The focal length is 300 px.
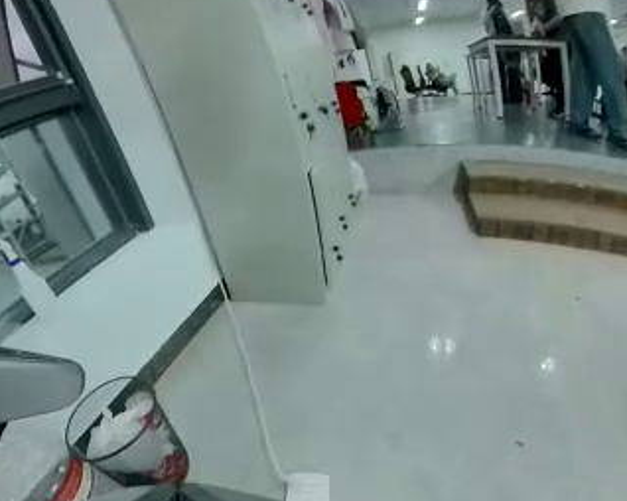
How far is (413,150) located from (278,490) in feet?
6.419

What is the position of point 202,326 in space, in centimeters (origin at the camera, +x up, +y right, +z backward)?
(-28.7, -42.2, -108.2)

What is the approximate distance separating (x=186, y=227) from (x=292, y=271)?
1.403 feet

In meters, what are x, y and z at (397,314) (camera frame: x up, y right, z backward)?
(-0.202, 0.286, -1.043)

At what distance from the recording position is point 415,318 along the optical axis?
39.97 inches

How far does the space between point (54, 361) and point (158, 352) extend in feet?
2.932

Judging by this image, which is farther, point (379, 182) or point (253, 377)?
point (379, 182)

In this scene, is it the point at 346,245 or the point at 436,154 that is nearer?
the point at 346,245

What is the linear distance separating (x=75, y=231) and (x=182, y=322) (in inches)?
24.31

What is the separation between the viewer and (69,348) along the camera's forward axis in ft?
1.831

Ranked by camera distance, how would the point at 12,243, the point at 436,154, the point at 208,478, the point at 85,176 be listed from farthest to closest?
the point at 436,154 → the point at 85,176 → the point at 12,243 → the point at 208,478

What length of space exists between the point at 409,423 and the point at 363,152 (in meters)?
1.718

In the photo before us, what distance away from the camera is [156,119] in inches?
36.68

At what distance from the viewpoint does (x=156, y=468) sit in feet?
1.467

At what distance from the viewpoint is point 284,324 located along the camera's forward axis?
1057mm

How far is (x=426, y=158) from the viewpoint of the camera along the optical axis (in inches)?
78.14

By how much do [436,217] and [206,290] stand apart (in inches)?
49.45

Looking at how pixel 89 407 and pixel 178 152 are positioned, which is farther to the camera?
pixel 178 152

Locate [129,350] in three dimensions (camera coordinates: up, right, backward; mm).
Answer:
(-285, -544, -739)

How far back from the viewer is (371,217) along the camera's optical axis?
71.50 inches

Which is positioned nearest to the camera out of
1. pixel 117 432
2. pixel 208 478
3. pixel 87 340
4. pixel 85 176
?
pixel 117 432

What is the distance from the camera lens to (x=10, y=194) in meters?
0.727

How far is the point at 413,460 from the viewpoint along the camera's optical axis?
58.3cm
